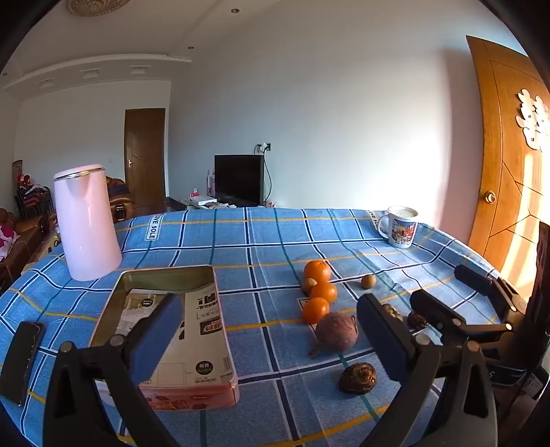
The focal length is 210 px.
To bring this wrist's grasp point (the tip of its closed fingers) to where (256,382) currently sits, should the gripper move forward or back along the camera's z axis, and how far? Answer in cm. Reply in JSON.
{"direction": "forward", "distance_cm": 4.2}

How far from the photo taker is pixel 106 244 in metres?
0.324

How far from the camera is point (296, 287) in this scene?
334 millimetres

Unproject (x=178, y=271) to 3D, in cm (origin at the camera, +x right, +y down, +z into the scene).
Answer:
(-13.5, 5.4, 29.1)

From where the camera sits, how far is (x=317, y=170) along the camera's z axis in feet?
4.869

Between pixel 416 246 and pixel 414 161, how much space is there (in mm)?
788

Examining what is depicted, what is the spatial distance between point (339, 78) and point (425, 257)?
53.16 inches

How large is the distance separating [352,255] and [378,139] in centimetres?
103.7

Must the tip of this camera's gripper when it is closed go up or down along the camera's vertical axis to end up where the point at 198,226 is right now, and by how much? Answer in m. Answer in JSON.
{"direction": "up", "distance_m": 0.055}

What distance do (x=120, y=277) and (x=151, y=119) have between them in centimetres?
449.8

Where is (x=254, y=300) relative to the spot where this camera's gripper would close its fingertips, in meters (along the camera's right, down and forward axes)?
(-0.021, 0.061, 0.169)

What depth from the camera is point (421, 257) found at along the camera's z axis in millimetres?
437

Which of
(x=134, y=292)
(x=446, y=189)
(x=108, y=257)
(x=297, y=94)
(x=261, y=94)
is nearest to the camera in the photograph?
(x=134, y=292)

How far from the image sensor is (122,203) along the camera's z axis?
2.632m

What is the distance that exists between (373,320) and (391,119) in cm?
135.2

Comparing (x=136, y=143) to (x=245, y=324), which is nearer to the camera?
(x=245, y=324)

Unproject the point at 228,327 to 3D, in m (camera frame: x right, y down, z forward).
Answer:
(-0.052, 0.118, 0.246)

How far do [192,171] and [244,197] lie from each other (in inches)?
64.15

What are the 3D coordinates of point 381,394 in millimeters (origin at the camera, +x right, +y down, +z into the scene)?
(115, 163, 146)

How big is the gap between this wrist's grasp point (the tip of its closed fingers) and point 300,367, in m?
0.127

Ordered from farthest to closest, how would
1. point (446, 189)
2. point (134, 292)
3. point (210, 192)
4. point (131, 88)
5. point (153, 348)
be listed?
point (131, 88)
point (210, 192)
point (446, 189)
point (134, 292)
point (153, 348)

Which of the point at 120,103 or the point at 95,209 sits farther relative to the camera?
the point at 120,103

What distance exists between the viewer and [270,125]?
170.2 centimetres

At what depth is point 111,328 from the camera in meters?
0.188

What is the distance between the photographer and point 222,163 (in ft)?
6.776

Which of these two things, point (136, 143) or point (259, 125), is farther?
point (136, 143)

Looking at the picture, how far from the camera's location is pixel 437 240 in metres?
0.441
